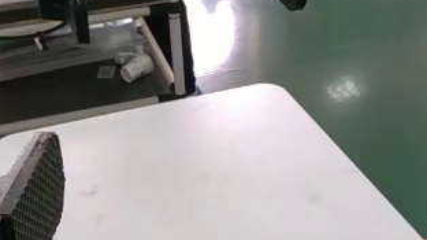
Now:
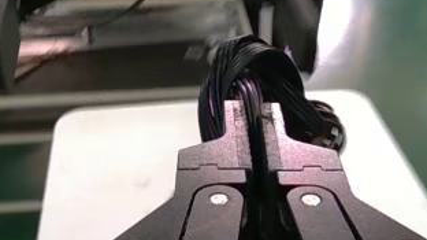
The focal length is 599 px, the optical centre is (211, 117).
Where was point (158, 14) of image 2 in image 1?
[64, 39]
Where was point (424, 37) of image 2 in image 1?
[315, 35]
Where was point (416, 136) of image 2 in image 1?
[323, 126]
